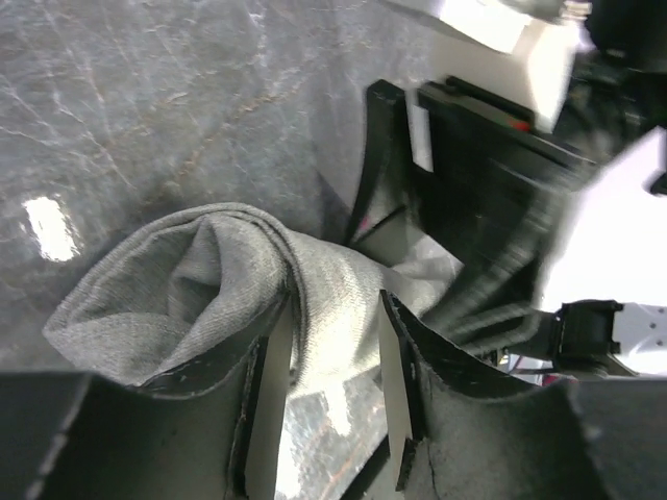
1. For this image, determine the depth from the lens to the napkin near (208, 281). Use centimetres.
14.9
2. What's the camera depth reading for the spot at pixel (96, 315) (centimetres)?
13.0
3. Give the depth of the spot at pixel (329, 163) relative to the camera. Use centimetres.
23.1
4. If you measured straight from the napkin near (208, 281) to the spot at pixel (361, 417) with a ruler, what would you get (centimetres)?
17.9
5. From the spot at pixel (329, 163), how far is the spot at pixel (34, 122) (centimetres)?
14.1
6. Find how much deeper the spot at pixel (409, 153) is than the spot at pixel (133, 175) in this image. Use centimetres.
5.7
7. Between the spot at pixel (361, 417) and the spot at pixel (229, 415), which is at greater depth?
spot at pixel (361, 417)
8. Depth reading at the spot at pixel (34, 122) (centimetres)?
11.8
